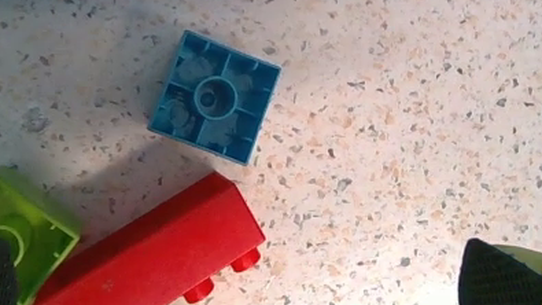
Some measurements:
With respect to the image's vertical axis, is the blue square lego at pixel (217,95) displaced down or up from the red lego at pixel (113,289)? Up
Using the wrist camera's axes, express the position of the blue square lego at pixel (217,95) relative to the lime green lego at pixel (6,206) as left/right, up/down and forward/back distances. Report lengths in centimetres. 6.0 cm to the right, then 3.1 cm up, then 1.3 cm forward
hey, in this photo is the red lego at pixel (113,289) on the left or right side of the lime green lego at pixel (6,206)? Right
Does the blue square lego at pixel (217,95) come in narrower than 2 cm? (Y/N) N
